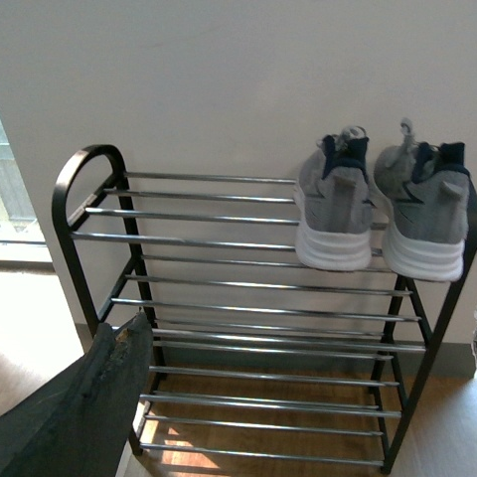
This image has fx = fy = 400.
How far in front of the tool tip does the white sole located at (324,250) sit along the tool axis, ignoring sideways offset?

10 inches

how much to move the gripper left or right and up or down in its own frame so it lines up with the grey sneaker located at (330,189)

right by 2 inches, then down by 3 inches

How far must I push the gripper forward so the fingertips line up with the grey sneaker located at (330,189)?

11 inches

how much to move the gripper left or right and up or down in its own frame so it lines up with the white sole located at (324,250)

right by 2 inches, then down by 5 inches

